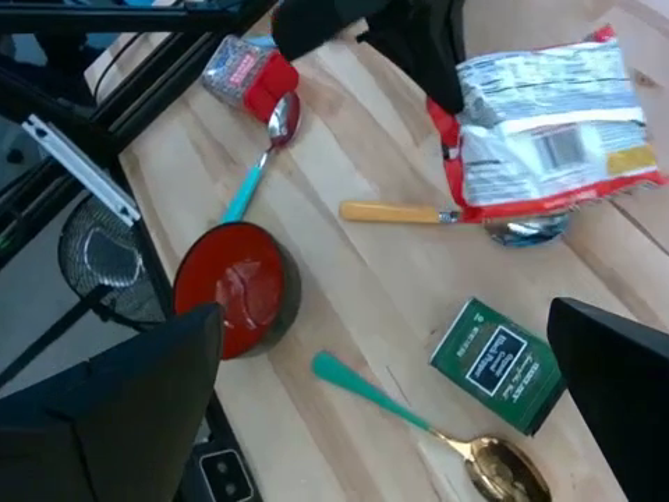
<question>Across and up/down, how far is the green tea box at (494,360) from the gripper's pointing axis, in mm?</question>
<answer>right: 83mm, down: 122mm</answer>
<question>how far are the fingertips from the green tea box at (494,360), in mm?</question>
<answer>220mm</answer>
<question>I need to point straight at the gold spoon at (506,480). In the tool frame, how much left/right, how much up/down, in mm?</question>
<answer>right: 87mm, down: 185mm</answer>
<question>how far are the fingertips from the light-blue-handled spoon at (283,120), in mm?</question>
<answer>388mm</answer>
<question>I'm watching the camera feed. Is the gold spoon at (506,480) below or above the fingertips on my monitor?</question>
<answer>below</answer>
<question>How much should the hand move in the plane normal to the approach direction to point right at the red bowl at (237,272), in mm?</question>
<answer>left: 113mm, down: 106mm</answer>
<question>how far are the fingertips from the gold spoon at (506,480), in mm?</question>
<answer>239mm</answer>
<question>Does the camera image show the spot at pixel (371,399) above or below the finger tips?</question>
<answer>below</answer>
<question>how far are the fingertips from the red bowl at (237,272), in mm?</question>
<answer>312mm</answer>
